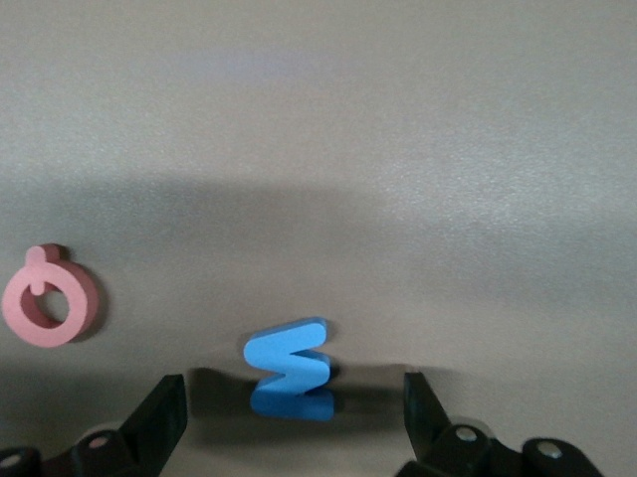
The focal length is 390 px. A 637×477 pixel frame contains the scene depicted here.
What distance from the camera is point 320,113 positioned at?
14.5 centimetres

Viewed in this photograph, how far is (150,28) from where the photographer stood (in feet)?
0.470

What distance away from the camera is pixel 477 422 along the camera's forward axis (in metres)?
0.151

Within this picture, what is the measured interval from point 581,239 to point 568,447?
0.270ft

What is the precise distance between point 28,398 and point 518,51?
0.775ft

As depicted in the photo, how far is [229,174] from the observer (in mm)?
147

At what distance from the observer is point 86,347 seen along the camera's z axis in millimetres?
154

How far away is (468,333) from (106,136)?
15.9cm

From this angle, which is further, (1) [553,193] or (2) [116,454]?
(1) [553,193]

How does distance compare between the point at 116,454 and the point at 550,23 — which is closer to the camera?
the point at 116,454

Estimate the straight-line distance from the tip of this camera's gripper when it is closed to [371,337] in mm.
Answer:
40

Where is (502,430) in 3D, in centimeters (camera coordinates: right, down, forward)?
(7.3, 7.7, 15.3)

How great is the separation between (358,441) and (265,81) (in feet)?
0.480

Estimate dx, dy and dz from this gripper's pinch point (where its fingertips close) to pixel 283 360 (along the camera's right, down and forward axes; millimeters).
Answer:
(-3, -14, -18)

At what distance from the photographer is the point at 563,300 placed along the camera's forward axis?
149 mm

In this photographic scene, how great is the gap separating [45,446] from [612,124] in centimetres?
25.8

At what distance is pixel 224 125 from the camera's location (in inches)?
5.73

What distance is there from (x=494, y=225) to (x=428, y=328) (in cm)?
4.7

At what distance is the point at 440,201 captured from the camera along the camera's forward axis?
0.480 ft

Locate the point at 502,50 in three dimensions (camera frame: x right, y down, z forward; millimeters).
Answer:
(67, -71, 141)

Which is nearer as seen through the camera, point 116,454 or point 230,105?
point 116,454

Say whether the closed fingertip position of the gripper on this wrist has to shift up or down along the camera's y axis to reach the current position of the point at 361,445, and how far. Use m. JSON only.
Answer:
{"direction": "down", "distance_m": 0.024}

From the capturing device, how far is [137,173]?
0.148 metres

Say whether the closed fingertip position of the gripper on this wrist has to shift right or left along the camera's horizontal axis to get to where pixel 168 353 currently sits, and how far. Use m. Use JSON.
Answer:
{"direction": "left", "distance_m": 0.050}

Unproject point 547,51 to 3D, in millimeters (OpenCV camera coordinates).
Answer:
(84, -70, 141)
